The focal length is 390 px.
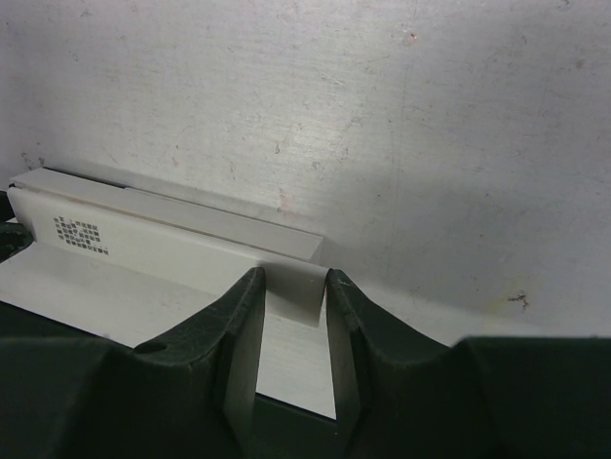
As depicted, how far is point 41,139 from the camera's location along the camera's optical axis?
19.2cm

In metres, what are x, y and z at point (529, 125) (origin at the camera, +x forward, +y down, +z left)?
(0.123, -0.034, -0.072)

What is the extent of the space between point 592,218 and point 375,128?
7.9 cm

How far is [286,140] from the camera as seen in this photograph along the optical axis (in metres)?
0.151

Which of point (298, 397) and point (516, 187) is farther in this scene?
point (298, 397)

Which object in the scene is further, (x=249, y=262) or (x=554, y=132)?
(x=249, y=262)

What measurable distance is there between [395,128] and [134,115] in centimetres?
11.3

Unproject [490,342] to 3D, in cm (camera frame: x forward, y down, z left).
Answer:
(3.4, 1.0, -1.7)

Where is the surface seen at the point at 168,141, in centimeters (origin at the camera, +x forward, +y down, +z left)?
(16.8, -3.9, 6.1)

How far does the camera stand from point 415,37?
0.400ft

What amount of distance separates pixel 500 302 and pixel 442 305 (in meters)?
0.022

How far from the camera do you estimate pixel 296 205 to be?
16.2 centimetres

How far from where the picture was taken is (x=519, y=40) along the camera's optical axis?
4.49 inches

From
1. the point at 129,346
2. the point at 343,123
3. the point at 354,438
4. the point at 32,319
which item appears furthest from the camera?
the point at 32,319

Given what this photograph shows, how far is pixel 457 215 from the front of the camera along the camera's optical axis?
5.62 inches

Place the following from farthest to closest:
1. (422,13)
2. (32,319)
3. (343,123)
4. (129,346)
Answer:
(32,319) > (129,346) > (343,123) > (422,13)

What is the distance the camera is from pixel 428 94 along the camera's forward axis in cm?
12.8

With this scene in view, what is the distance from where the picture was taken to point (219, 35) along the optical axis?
0.464 ft

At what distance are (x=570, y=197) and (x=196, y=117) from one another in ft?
0.468

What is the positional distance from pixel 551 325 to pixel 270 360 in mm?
134

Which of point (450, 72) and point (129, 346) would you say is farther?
point (129, 346)

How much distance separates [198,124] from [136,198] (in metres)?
0.046

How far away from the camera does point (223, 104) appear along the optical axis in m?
0.153
